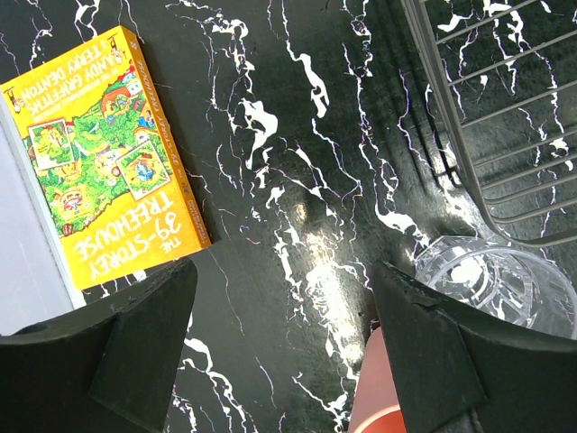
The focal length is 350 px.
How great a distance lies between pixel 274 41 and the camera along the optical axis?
28.4 cm

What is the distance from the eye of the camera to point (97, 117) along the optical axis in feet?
0.984

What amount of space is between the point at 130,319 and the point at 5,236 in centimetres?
36.6

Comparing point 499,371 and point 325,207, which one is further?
point 325,207

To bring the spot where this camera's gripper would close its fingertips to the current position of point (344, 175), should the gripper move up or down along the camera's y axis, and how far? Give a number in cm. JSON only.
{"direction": "up", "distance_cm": 5.6}

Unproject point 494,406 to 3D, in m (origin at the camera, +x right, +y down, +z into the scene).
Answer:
(0.038, 0.035, 0.064)

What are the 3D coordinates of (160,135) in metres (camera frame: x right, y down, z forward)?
(-0.108, -0.070, 0.292)

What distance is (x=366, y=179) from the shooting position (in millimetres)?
285

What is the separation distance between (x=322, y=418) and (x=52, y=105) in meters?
0.373

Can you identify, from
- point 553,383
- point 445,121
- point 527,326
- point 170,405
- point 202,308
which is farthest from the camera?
point 170,405

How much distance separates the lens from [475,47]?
0.256 metres

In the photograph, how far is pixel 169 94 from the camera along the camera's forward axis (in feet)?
1.013

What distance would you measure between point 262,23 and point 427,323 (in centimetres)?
27.4

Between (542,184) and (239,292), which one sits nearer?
(542,184)

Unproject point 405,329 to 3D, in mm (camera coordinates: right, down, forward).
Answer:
(36, 35, 110)

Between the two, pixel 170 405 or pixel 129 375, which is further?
pixel 170 405

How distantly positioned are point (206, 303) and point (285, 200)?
0.124 metres

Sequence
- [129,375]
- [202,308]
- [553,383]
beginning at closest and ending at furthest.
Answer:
[553,383] < [129,375] < [202,308]

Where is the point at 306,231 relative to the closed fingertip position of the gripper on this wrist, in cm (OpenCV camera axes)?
(1.7, -0.9, 15.2)

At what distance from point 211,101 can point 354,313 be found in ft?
0.724

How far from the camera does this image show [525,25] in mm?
248

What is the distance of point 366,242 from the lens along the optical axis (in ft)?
0.960

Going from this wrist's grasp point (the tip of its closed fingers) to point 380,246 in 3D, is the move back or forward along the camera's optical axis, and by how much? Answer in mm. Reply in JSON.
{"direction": "forward", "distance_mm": 141}

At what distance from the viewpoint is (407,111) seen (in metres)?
0.272

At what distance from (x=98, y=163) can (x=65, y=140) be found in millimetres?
39

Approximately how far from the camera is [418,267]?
287 millimetres

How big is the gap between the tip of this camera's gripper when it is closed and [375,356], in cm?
14.2
